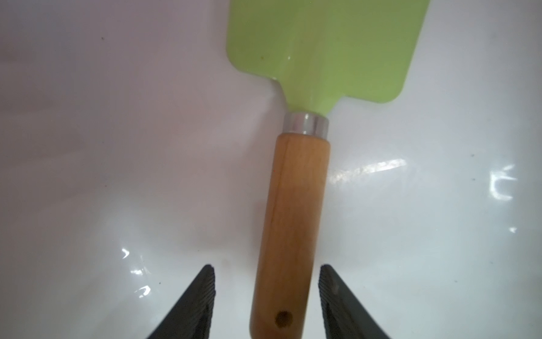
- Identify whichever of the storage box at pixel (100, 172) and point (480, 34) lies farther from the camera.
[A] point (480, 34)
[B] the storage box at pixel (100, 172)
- B
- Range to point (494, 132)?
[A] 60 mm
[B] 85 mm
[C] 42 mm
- B
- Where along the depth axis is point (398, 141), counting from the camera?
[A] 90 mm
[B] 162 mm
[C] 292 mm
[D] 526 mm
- A
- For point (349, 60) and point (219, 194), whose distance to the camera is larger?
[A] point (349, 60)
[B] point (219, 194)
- B
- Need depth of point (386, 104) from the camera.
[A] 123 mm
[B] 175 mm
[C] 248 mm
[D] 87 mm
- D
